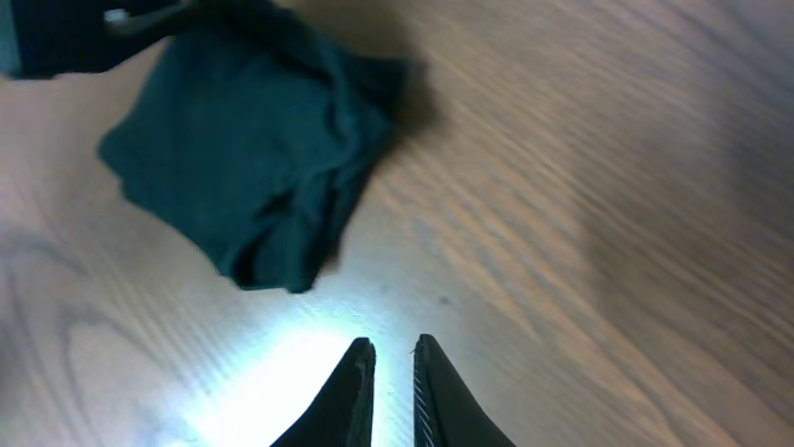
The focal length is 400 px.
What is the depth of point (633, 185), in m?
0.24
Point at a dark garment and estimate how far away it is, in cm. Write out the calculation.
Pixel: (243, 149)
Edges: (143, 87), (360, 194)
Apparent size = sqrt((360 - 143)^2 + (194 - 87)^2) = 242 px
Actual size: about 17.6 cm
Distance from the camera = focal length * actual size / apparent size = 400 * 17.6 / 242 = 29.1 cm
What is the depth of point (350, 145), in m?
0.24
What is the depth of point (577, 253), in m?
0.24
